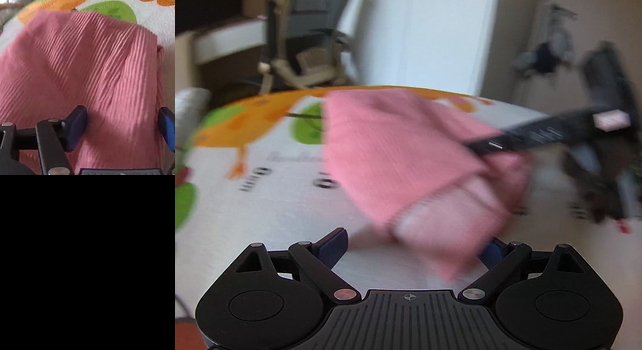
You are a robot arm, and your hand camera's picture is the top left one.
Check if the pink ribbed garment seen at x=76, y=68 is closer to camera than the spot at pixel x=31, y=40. Yes.
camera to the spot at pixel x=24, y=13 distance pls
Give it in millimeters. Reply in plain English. Relative to the camera, the spot at pixel x=24, y=13 sits at a depth of 474 millimeters.
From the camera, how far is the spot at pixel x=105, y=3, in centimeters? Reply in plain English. Measured from the camera, the spot at pixel x=105, y=3 is 36.9 centimeters away.
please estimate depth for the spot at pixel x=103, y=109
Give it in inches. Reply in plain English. In camera coordinates, the spot at pixel x=103, y=109 has a depth of 5.5 inches.
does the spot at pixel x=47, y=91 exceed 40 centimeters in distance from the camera No.
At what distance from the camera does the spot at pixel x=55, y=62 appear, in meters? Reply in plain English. From the viewpoint of this photo, the spot at pixel x=55, y=62 is 0.180 meters away.
